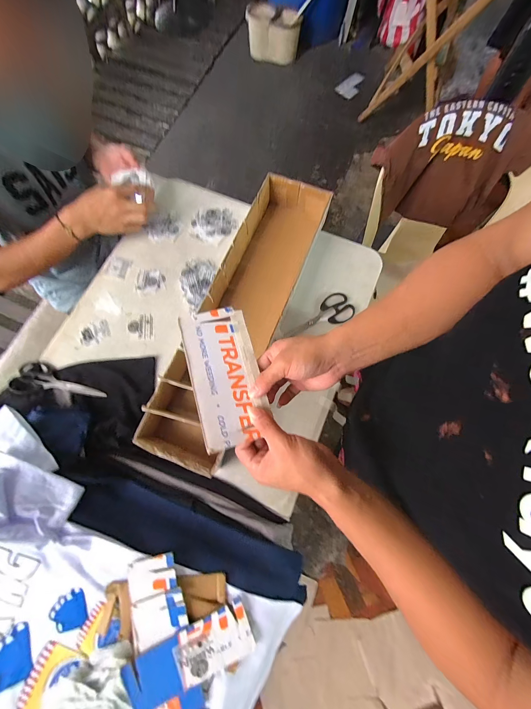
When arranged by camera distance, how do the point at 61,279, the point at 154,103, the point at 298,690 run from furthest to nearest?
the point at 154,103 > the point at 298,690 > the point at 61,279

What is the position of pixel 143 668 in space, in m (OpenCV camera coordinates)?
(-0.172, 0.444, 0.376)

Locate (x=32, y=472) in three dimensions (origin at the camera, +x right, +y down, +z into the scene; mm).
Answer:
(-379, 191, 431)

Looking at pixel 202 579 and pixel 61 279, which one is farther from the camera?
pixel 61 279

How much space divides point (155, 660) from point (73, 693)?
0.384ft

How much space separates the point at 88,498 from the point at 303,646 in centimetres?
122.8

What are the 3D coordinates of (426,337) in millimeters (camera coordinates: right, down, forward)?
(191, -20, 313)

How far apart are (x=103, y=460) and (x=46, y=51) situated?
2.834ft

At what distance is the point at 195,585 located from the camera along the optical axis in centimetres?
41.6

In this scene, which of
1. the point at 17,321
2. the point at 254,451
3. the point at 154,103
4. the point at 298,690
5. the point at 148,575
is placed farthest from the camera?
the point at 154,103

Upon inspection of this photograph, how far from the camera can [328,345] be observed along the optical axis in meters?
0.311

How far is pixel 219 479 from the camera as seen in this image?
51.0cm

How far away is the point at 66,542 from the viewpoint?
404 mm

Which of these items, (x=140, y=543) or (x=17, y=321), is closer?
(x=140, y=543)

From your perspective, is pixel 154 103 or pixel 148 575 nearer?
pixel 148 575

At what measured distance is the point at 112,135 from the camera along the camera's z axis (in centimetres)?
193.4

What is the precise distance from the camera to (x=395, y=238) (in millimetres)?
993

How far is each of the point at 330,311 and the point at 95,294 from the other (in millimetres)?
536

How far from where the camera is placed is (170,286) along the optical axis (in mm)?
616

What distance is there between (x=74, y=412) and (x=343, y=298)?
23.48 inches

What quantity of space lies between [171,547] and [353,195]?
1.975 m

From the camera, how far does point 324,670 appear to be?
3.505 feet

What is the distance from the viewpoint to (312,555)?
3.819 ft
